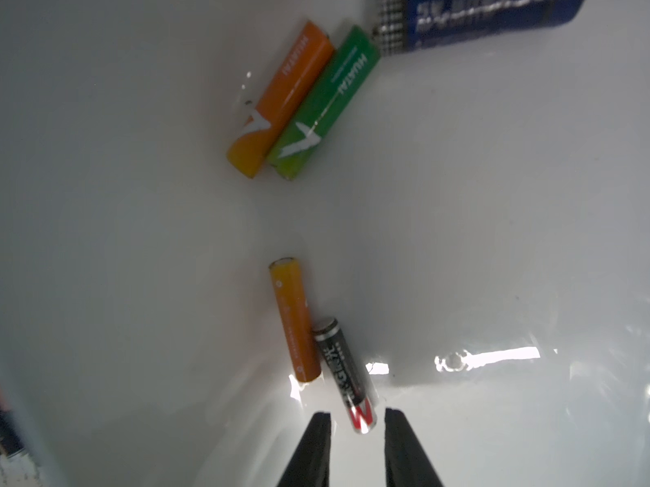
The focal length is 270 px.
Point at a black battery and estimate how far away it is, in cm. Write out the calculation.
Position in the image: (344, 369)
Opposite edges: (322, 319), (371, 428)
Span in pixels = √((371 - 322)² + (428 - 319)²) = 120 px
Actual span ≈ 4.6 cm
Depth = focal length · actual span / span in pixels = 270 · 4.6 / 120 = 10.3 cm
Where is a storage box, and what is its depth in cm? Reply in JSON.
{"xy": [526, 235], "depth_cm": 8.5}
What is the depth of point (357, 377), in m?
0.104
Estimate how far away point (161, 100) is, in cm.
8.7
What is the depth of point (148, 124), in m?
0.090
